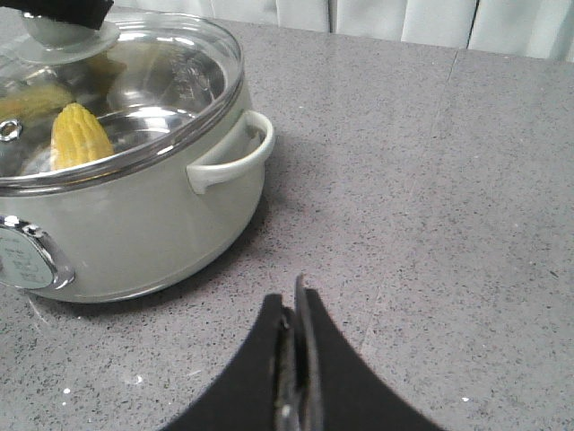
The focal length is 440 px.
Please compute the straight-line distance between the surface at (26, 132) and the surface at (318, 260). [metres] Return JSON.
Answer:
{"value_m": 0.283}
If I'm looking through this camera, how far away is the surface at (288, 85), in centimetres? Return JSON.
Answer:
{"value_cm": 58.0}
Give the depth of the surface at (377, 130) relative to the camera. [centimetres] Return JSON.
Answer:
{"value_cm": 49.9}
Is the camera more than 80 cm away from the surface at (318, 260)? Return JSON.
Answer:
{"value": false}
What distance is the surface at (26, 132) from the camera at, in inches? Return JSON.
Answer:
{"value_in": 15.6}
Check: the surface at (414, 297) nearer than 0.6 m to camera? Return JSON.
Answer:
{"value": true}
